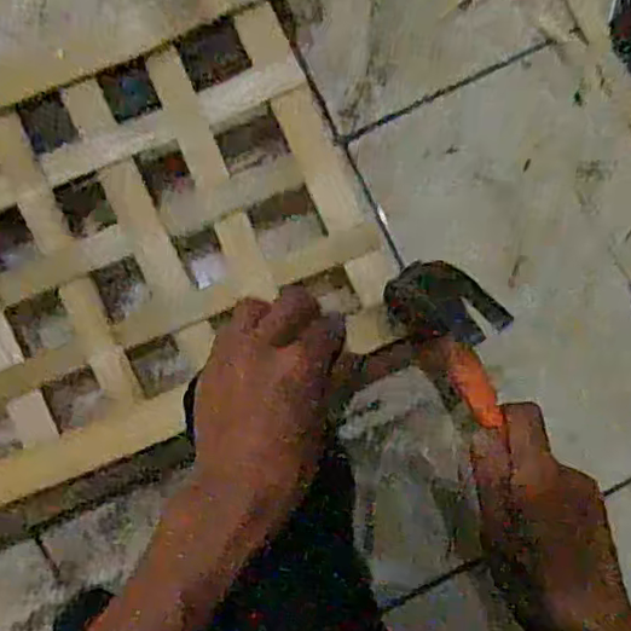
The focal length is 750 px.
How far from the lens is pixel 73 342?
0.452 m

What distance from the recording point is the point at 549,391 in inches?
20.15

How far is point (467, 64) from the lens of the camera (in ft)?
1.728

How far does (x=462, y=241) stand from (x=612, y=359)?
13.5 centimetres

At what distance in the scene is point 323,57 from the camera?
1.707 feet

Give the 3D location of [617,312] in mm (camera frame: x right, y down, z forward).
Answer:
(213, -1, 519)

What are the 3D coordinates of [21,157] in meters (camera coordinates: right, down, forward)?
(-0.167, -0.088, 0.454)

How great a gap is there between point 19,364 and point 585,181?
0.388 metres

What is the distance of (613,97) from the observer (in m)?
0.530

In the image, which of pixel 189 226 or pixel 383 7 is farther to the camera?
pixel 383 7

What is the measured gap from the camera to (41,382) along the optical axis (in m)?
0.446

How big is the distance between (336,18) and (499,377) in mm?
263

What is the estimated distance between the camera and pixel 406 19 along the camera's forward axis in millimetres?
531

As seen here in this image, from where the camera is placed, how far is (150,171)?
1.515 feet

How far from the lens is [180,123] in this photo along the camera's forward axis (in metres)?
0.463

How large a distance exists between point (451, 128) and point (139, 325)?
248 mm

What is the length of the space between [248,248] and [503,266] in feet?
0.592

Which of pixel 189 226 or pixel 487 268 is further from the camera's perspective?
pixel 487 268

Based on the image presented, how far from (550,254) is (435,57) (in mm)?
154

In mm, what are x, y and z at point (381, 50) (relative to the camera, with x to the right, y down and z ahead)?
(45, -174, 527)

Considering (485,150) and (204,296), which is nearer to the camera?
(204,296)
